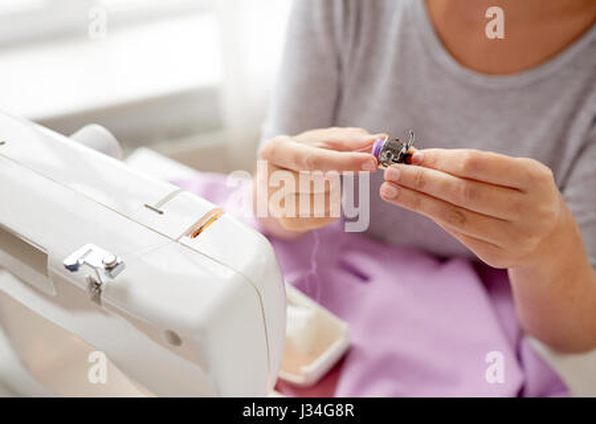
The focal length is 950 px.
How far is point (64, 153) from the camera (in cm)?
80.4
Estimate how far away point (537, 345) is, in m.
1.020
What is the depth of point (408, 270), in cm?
110.2
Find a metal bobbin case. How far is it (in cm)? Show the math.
Pixel: (392, 150)
Edges: (374, 155), (413, 142)
Size in the image = sqrt((413 - 374)^2 + (155 - 142)^2) = 41 px
Physical size ≈ 3.6 cm
Depth = focal length * physical size / size in the image = 950 * 3.6 / 41 = 83.4 cm
